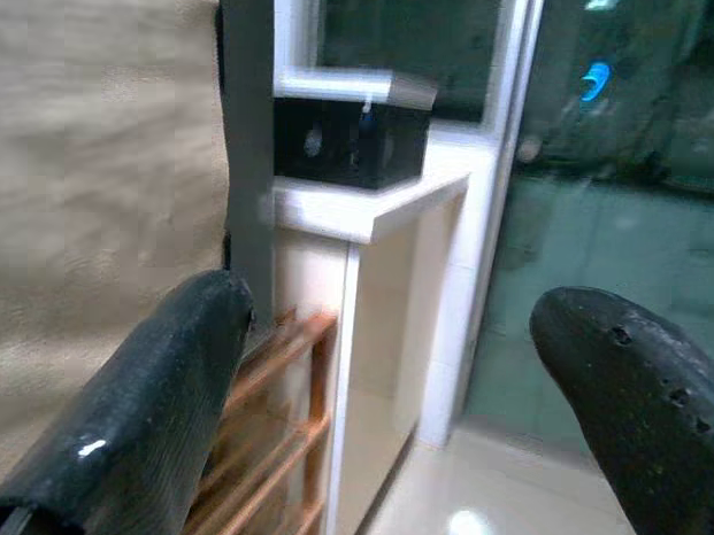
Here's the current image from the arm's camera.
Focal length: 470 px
Prompt: Can you tell how far the white ledge near (370, 203) is from the camera, in m?
Response: 0.64

Prompt: Of the two, the spot at pixel (503, 200) and the spot at pixel (381, 223), which is closest to the camera?
Response: spot at pixel (381, 223)

Prompt: Of the spot at pixel (355, 373) and the spot at pixel (21, 46), which sits deeper in the scene?
Response: spot at pixel (355, 373)

Prompt: Can you estimate how far the white ledge near (370, 203) is from the spot at pixel (503, 200), in m?
Response: 0.50

Prompt: Estimate how far from the lens the spot at pixel (498, 22) is. Answer in m.
Response: 0.92

Prompt: How far is the spot at pixel (325, 520) from me, looking through this camera, in m?
Response: 0.81

Prompt: Say the depth of the spot at pixel (581, 35). Answer in m.
Response: 0.92

